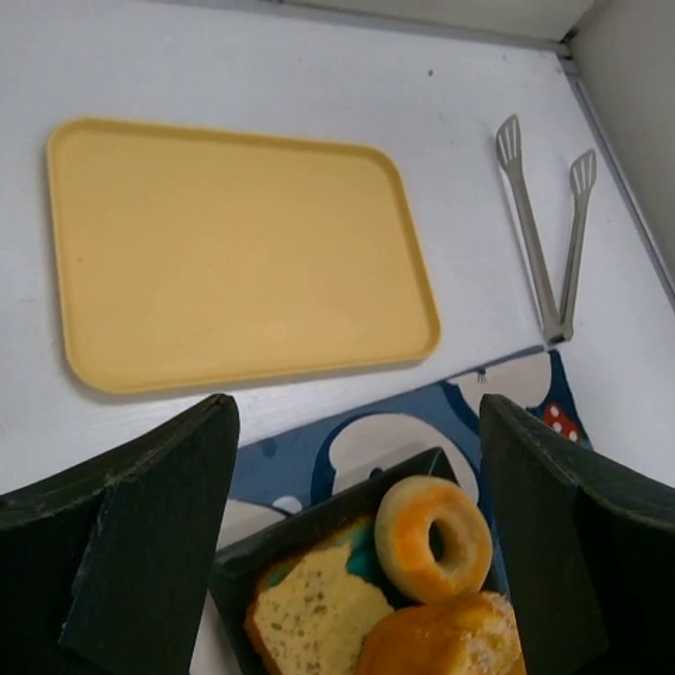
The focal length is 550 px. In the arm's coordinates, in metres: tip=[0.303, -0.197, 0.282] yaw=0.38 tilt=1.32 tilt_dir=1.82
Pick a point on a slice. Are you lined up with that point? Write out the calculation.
Slice: pixel (308, 625)
Where the gripper would land, going straight down: (193, 509)
Offset right in the image ≈ 0.073 m
Offset up in the image ≈ -0.071 m
Image right, in the arm's axes = (cos(yaw), sin(yaw)) = (cos(0.38), sin(0.38)) = (0.929, 0.371)
Image up, in the arm's axes = (-sin(yaw), cos(yaw)) = (-0.371, 0.929)
Move = offset right × image right + offset up × image up = 0.073 × (0.929, 0.371) + (-0.071) × (-0.371, 0.929) = (0.094, -0.039) m
New position = tip + move = (0.303, -0.197) + (0.094, -0.039) = (0.397, -0.236) m
Length of the move = √(0.094² + (-0.039)²) = 0.102 m
Lined up (within 0.02 m)? 0.102 ≥ 0.02, so no
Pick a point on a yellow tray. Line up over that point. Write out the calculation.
Yellow tray: pixel (224, 256)
Where the gripper would land, going straight down: (193, 509)
Offset right in the image ≈ -0.001 m
Offset up in the image ≈ 0.195 m
Image right, in the arm's axes = (cos(yaw), sin(yaw)) = (cos(0.38), sin(0.38)) = (0.929, 0.371)
Image up, in the arm's axes = (-sin(yaw), cos(yaw)) = (-0.371, 0.929)
Move = offset right × image right + offset up × image up = -0.001 × (0.929, 0.371) + 0.195 × (-0.371, 0.929) = (-0.073, 0.181) m
New position = tip + move = (0.303, -0.197) + (-0.073, 0.181) = (0.230, -0.016) m
Length of the move = √((-0.073)² + 0.181²) = 0.195 m
Lined up already (within 0.02 m)? 0.195 ≥ 0.02, so no
